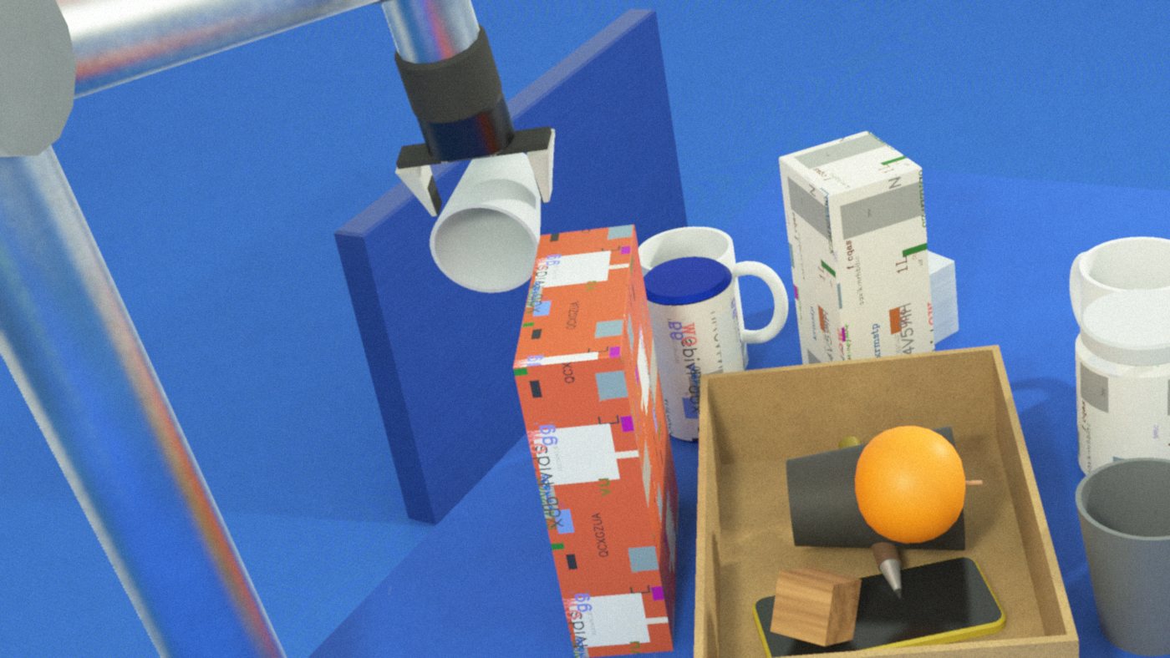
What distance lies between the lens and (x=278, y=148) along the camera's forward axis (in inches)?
159.04

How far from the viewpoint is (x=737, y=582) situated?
1.08 meters

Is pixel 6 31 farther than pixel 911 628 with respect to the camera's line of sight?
No

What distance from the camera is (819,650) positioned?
100.5 cm

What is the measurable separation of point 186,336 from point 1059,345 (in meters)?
2.29

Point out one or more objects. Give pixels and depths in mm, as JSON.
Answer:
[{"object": "can", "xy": [691, 334], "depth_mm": 1184}, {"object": "phone", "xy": [909, 620], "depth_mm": 1015}]

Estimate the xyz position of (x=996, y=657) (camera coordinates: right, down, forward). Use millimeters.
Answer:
(215, 172, 893)

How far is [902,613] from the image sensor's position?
1021mm

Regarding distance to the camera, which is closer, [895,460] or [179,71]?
[895,460]

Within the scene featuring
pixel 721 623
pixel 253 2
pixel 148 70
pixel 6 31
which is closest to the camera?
pixel 6 31

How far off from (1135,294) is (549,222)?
1712 mm

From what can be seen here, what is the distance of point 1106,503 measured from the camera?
988 mm

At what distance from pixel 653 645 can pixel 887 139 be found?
103.31 inches

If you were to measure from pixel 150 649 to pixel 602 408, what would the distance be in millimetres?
1664

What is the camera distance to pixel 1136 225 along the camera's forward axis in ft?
4.62

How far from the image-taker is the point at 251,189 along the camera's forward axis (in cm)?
385.0

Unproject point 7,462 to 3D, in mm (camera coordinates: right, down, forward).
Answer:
(-1000, 231, 2967)

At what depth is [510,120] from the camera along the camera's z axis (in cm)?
114.5
